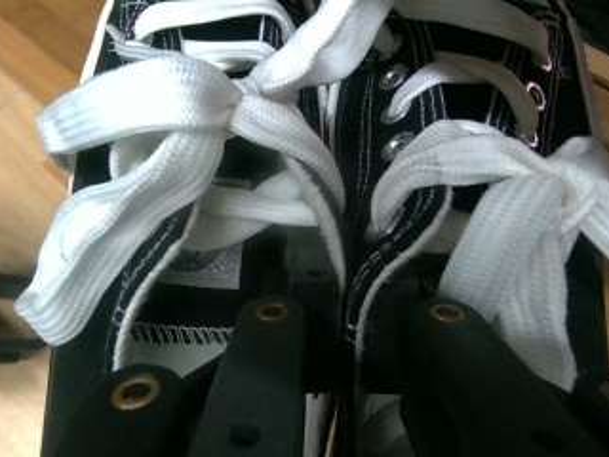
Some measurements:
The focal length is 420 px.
> Report the point-to-point distance between pixel (177, 320) and pixel (124, 198). (Unit: m)
0.041 meters
> Report the point-to-point distance between pixel (400, 120) and pixel (377, 324). (Unit: m)
0.062 meters
> Report the point-to-point distance between pixel (176, 172) and pixel (151, 187). (Unit: m)
0.006 meters
> Depth to pixel (151, 187), please. (Unit: m)
0.082 meters
> Tell me the distance between the camera and pixel (400, 120). (Unit: m)
0.119 meters
> Estimate how far from the lens pixel (176, 172) is. (Unit: m)
0.082 meters
